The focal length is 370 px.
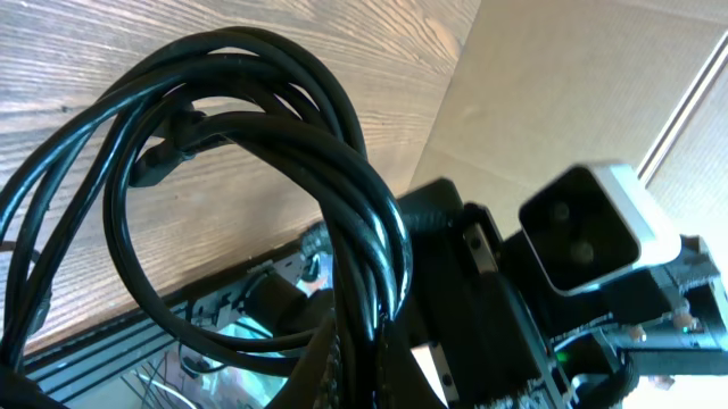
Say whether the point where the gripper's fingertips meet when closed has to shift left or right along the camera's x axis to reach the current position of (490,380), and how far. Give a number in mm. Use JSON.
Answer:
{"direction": "right", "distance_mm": 57}

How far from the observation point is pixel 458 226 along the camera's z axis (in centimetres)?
19.5

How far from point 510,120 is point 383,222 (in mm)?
806

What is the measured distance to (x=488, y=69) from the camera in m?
0.806

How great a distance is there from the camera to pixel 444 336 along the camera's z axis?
0.183 m

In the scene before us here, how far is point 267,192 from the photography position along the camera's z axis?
17.67 inches

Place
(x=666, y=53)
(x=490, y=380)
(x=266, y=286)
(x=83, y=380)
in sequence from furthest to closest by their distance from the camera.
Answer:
(x=666, y=53)
(x=266, y=286)
(x=83, y=380)
(x=490, y=380)

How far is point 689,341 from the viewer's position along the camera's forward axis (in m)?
0.188

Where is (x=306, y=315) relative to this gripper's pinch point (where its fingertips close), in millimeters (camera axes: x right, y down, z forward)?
(-64, 89, 316)

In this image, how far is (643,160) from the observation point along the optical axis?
71.7cm

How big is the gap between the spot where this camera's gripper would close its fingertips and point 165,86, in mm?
87

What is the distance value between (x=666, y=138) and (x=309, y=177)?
0.853 m

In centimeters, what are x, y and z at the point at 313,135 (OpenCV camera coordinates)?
(-1.2, -1.6, 8.5)

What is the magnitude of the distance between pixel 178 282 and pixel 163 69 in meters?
0.339

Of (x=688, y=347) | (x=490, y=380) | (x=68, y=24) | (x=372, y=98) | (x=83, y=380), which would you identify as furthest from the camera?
(x=372, y=98)

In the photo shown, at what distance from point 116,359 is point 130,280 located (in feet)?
0.919

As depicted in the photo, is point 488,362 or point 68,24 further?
point 68,24

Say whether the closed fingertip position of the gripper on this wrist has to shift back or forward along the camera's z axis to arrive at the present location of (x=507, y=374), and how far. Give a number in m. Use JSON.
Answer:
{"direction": "forward", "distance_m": 0.063}

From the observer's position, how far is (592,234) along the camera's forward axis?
0.138 meters

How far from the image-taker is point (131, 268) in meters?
0.127

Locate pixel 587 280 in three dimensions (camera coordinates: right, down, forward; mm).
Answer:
(85, 29, 141)

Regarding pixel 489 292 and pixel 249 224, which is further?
pixel 249 224

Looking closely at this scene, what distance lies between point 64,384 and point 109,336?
0.044 m

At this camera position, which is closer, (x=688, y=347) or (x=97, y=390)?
(x=688, y=347)

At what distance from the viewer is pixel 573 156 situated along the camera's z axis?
0.767 m

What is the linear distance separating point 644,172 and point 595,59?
0.241m

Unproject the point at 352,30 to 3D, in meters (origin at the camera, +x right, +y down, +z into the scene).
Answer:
(-0.016, -0.211, 0.443)
